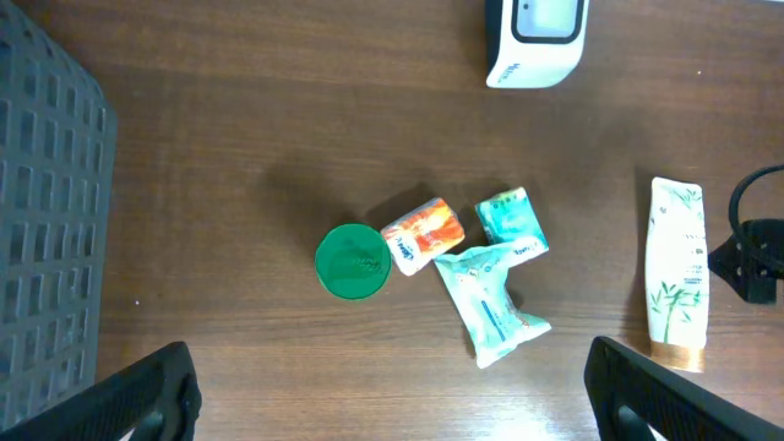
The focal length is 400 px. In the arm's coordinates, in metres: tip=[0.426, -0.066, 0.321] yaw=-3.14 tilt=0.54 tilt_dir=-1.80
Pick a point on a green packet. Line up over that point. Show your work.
Green packet: at (474, 271)
Going straight down, the gripper lands at: (352, 279)
Gap right in the image ~ 0.123 m
Gap up in the image ~ 0.005 m
Image right, in the arm's axes = (cos(yaw), sin(yaw)) = (cos(-3.14), sin(-3.14)) = (-1.000, -0.002)
Image up, in the arm's axes = (-sin(yaw), cos(yaw)) = (0.002, -1.000)
Move = gap right * image right + gap up * image up = 0.123 * (-1.000, -0.002) + 0.005 * (0.002, -1.000) = (-0.123, -0.005) m
Target = tip + move = (0.426, -0.066) + (-0.123, -0.005) = (0.303, -0.071) m
Length of the move = sqrt((-0.123)**2 + (-0.005)**2) = 0.123 m
Lined up before the move (within 0.02 m)? 0.123 >= 0.02, so no
